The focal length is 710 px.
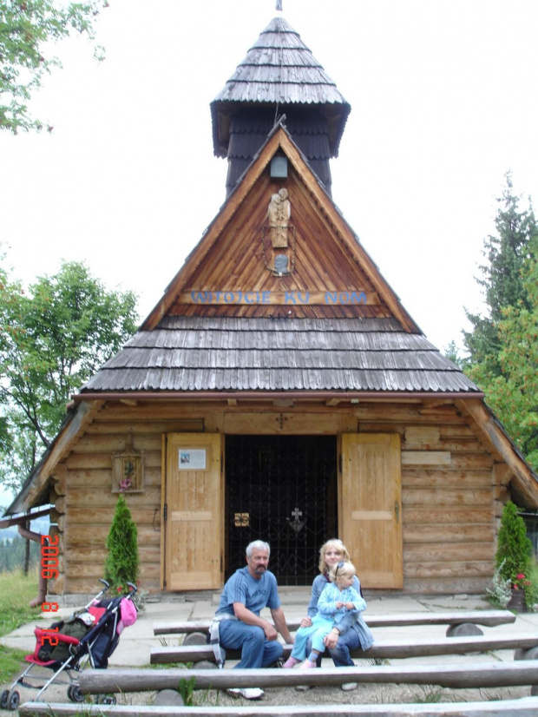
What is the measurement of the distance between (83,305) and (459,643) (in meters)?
16.0

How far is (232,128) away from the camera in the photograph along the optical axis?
38.3ft

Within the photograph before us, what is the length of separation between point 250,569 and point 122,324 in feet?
51.0

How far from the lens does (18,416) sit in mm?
19219

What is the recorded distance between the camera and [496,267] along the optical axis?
23.3 metres

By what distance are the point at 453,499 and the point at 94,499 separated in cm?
437

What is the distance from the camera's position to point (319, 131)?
11750mm

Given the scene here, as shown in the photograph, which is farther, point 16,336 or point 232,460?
point 16,336

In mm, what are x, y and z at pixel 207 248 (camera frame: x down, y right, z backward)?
(-1438, -802, -9258)

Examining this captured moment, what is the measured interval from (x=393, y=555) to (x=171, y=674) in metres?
4.61

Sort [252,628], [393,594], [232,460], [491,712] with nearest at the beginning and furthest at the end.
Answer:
1. [491,712]
2. [252,628]
3. [393,594]
4. [232,460]

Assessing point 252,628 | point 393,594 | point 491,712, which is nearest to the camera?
point 491,712

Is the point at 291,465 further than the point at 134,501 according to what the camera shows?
Yes

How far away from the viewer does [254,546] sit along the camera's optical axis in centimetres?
502

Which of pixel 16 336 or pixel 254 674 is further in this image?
pixel 16 336

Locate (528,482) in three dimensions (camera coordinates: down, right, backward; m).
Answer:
(1.48, 3.11, -8.46)

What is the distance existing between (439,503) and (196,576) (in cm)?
309

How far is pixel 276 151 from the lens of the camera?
9.53 meters

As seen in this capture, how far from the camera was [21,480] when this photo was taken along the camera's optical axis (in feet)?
78.4

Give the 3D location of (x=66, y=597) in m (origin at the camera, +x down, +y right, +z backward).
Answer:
(2.77, -2.35, -8.19)

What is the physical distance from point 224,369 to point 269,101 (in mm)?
5010

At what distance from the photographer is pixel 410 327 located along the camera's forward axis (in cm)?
937

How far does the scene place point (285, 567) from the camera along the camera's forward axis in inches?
394
